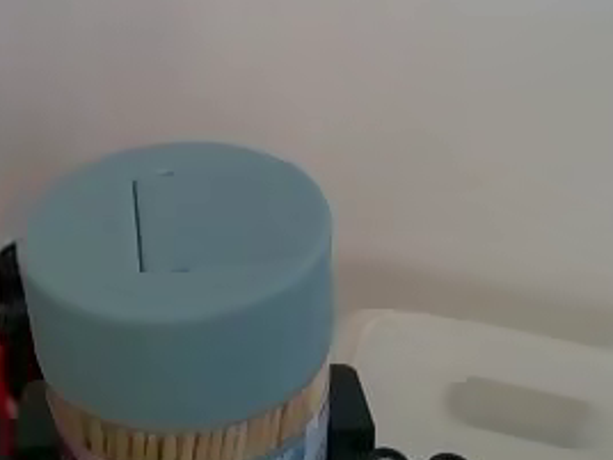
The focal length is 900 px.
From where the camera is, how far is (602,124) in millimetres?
477

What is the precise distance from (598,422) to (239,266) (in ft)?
1.296

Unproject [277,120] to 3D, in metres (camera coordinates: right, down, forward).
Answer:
(-0.016, -0.061, 0.499)

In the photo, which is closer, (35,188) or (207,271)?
(207,271)

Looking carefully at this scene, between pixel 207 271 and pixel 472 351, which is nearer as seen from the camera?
pixel 207 271

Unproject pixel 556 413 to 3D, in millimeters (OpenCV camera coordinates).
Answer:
(122, 89, 483)

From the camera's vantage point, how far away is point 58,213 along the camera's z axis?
0.133m

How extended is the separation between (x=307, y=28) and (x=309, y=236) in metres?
0.358

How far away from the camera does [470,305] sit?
537 millimetres

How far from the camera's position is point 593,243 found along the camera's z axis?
0.508 metres

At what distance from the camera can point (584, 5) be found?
0.450 meters

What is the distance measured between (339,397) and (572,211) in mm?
370

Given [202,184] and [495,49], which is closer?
[202,184]

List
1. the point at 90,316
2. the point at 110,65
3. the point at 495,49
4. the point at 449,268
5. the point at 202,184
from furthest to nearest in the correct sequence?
the point at 449,268 → the point at 110,65 → the point at 495,49 → the point at 202,184 → the point at 90,316

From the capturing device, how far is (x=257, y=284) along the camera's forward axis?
0.121 metres

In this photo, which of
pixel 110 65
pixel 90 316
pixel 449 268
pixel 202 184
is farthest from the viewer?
pixel 449 268

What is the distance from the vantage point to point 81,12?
1.582ft

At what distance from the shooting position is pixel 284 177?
0.141 metres

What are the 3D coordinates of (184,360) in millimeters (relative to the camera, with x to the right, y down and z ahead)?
(-16, 17, 117)

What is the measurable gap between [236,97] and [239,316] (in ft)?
1.273

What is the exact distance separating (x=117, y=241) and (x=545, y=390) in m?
0.385

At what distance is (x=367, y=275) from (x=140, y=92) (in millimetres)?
168

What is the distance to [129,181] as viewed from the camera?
13.8cm
